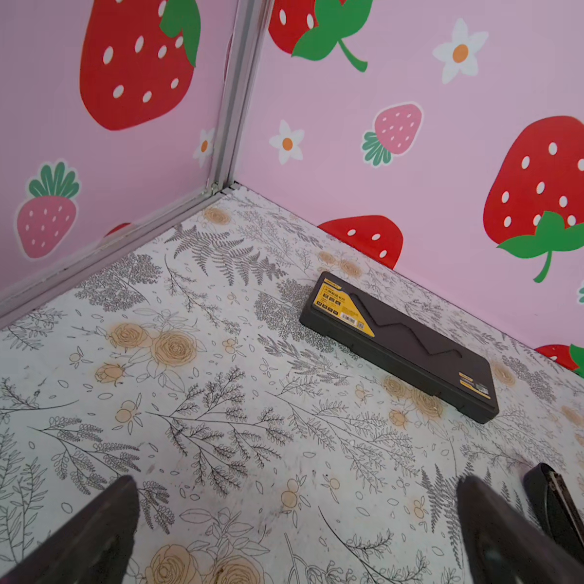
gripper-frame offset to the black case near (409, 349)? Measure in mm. right 133 millimeters, down 130 millimeters, forward 262 millimeters
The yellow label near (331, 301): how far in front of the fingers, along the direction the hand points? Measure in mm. approx. 295 millimeters
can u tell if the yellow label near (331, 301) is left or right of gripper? right
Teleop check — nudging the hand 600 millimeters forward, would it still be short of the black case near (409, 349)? no
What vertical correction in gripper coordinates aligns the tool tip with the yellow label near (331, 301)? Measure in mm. down 85 millimeters
